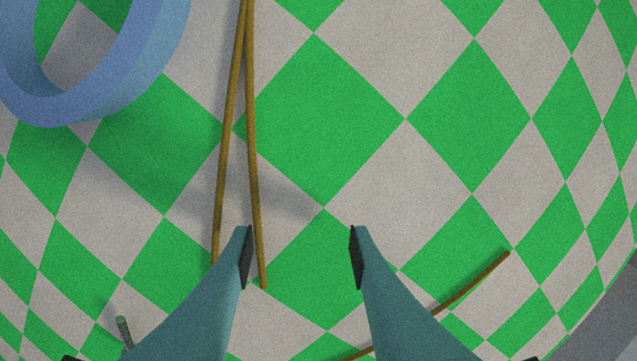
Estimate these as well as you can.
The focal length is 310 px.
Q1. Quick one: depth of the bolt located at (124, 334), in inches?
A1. The bolt located at (124, 334) sits about 4.9 inches away.

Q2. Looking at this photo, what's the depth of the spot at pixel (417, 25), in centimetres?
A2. It's 10.4 centimetres away.

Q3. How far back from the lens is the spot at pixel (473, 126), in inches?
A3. About 4.6 inches from the camera.

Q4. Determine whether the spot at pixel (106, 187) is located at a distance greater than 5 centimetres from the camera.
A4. Yes

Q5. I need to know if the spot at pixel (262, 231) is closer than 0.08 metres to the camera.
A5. No

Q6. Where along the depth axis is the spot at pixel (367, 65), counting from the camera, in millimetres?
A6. It's about 107 millimetres away.

